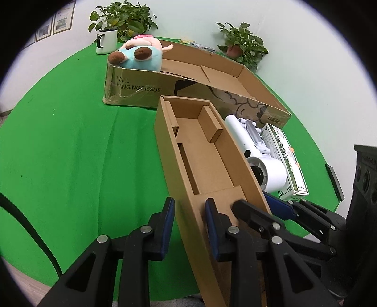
Q: Looking at this photo, what's the depth of the long open box at (207, 151)? Report lengths in inches. Return JSON.
A: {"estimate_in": 7.3}
Q: What depth does the camera see point (181, 246) at? Report lengths in inches. Return JSON.
A: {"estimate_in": 5.1}
Q: is point (168, 122) nearer to camera compared to point (139, 152)
Return JSON.
A: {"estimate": true}
Q: Camera distance of point (245, 246)? Report lengths in inches. Return JSON.
A: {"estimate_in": 2.4}
